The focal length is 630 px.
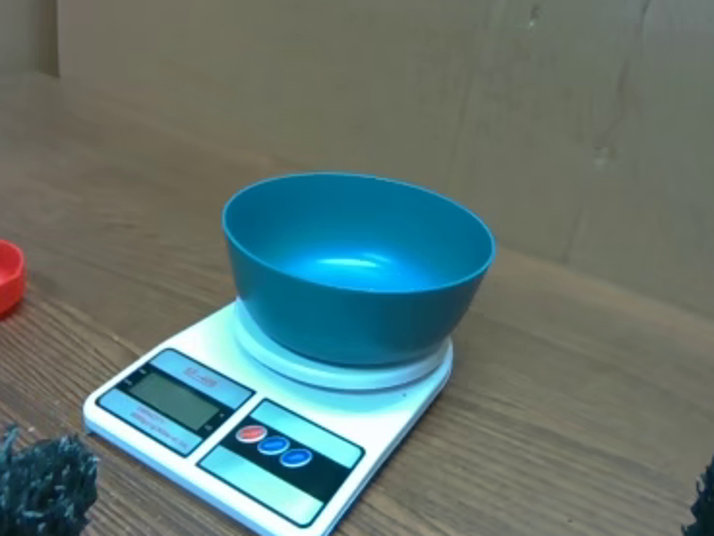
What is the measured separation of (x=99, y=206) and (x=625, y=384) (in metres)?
0.49

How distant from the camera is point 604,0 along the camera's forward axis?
536 millimetres

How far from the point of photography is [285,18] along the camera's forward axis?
0.72 m

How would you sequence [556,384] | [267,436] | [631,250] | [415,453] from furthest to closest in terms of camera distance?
[631,250] → [556,384] → [415,453] → [267,436]

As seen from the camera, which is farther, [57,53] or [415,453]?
[57,53]

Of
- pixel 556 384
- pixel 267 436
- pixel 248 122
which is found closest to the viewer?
pixel 267 436

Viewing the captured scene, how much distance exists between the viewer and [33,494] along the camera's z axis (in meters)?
0.08

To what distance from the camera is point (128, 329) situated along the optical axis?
438 mm

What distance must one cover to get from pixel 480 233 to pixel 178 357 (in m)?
0.20

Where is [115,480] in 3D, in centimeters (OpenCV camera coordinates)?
(-12.0, 10.6, 32.5)

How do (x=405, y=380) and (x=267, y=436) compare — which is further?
(x=405, y=380)

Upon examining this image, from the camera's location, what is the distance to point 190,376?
37.0cm

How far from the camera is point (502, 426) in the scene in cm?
39.5

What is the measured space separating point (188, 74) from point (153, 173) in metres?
0.20

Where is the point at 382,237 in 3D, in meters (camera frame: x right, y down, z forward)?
(0.020, -0.023, 0.466)

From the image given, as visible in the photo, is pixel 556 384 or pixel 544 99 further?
pixel 544 99

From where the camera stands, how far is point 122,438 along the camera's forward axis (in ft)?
1.09

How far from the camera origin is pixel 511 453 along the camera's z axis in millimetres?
373

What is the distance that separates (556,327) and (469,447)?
18.1cm

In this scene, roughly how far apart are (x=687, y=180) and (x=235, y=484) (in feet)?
1.52

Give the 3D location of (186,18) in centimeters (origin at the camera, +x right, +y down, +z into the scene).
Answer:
(-21.6, -31.9, 80.5)

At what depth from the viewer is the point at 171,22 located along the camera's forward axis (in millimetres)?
822

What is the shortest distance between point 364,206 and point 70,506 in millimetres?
381
